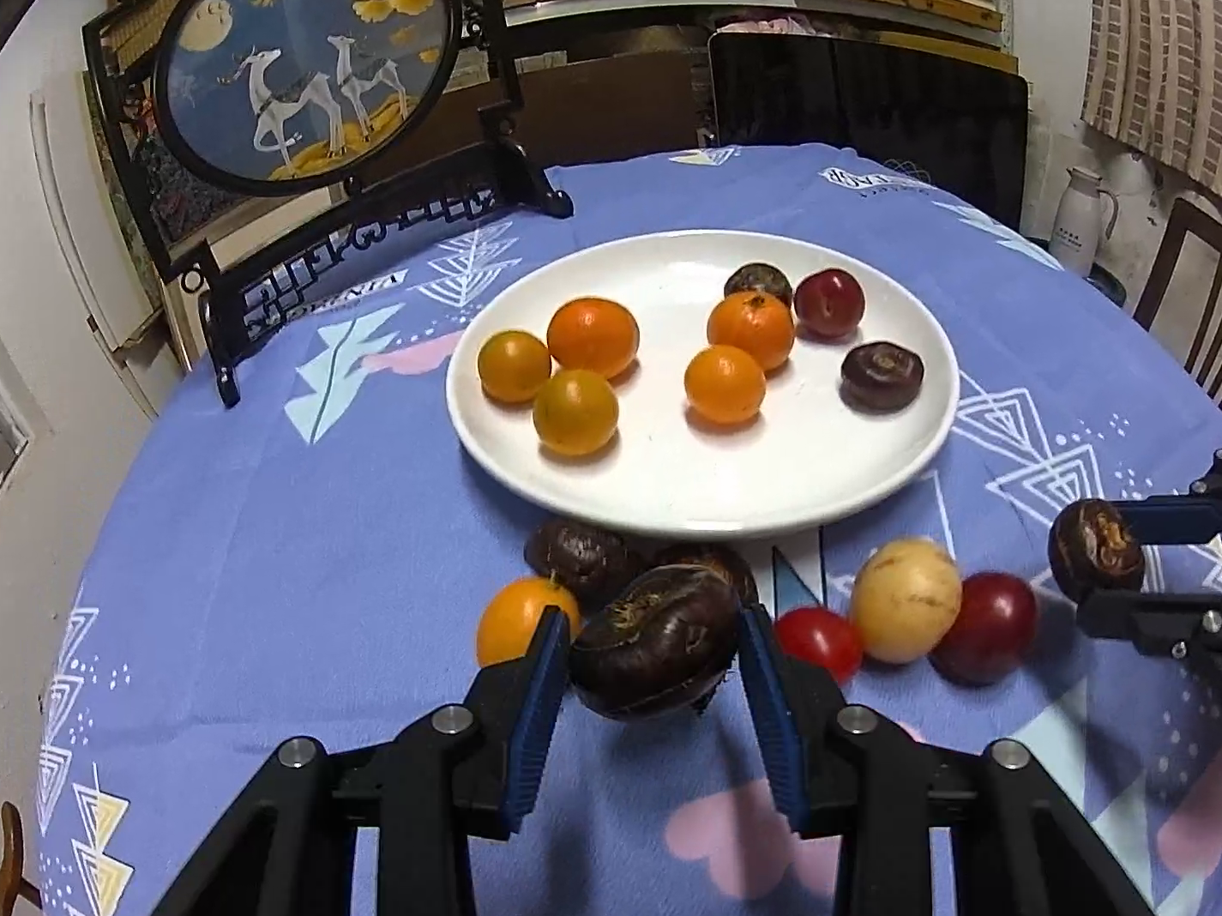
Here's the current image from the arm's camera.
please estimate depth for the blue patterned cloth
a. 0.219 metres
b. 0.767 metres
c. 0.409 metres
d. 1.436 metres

a. 0.219 metres

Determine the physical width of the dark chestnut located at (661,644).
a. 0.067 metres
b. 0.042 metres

b. 0.042 metres

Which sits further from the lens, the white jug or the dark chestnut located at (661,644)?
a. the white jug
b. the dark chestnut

a. the white jug

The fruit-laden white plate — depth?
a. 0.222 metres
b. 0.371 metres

a. 0.222 metres

